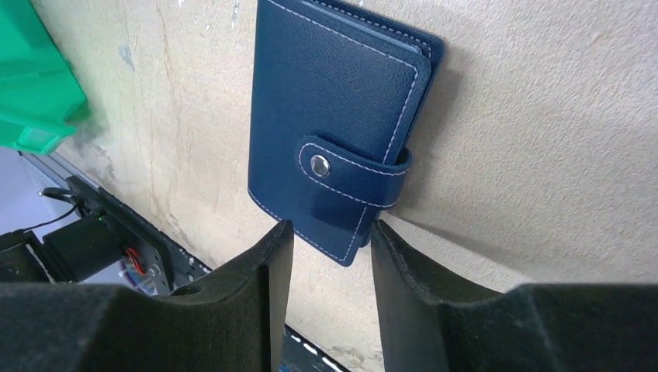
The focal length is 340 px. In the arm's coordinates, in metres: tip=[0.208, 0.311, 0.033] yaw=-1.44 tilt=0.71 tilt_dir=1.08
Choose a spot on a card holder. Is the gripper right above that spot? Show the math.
Card holder: pixel (334, 116)
Going straight down, the gripper lands at: (333, 224)
Offset right in the image ≈ 0.001 m
Offset up in the image ≈ 0.049 m
Image right, in the arm's axes = (cos(yaw), sin(yaw)) = (cos(-1.44), sin(-1.44)) = (0.130, -0.991)
Image up, in the arm's axes = (-sin(yaw), cos(yaw)) = (0.991, 0.130)
Move = offset right * image right + offset up * image up = 0.001 * (0.130, -0.991) + 0.049 * (0.991, 0.130) = (0.049, 0.005) m
Goal = tip + move = (0.208, 0.311) + (0.049, 0.005) = (0.257, 0.316) m
Length of the move = sqrt(0.049^2 + 0.005^2) = 0.049 m
Lined up (within 0.02 m)? 0.049 >= 0.02, so no
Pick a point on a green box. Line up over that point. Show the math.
Green box: pixel (38, 84)
Going straight down, the gripper lands at: (333, 224)
Offset right in the image ≈ -0.286 m
Offset up in the image ≈ 0.031 m
Image right, in the arm's axes = (cos(yaw), sin(yaw)) = (cos(-1.44), sin(-1.44)) = (0.130, -0.991)
Image up, in the arm's axes = (-sin(yaw), cos(yaw)) = (0.991, 0.130)
Move = offset right * image right + offset up * image up = -0.286 * (0.130, -0.991) + 0.031 * (0.991, 0.130) = (-0.006, 0.287) m
Goal = tip + move = (0.208, 0.311) + (-0.006, 0.287) = (0.202, 0.598) m
Length of the move = sqrt((-0.006)^2 + 0.287^2) = 0.287 m
Lined up already (within 0.02 m)? 0.287 >= 0.02, so no
